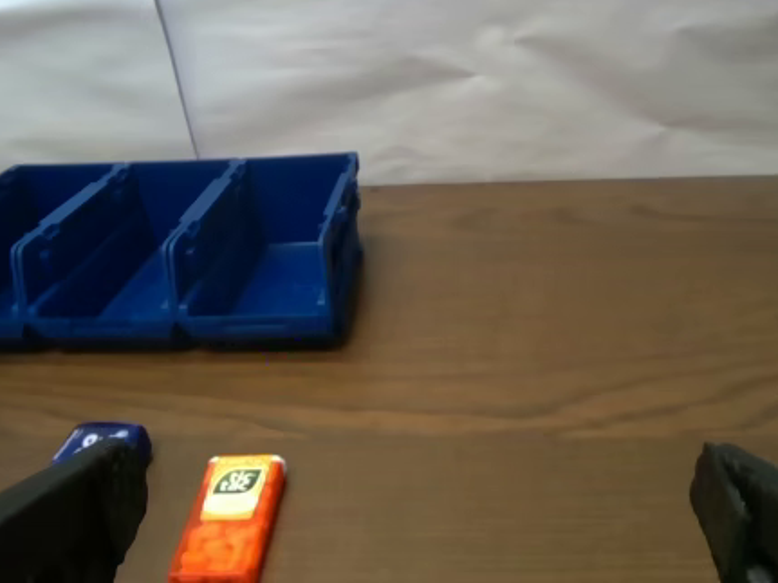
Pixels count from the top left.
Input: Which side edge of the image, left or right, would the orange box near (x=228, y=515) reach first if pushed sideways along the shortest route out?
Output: Left.
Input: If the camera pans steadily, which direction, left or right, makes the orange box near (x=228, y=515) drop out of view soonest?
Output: Right.
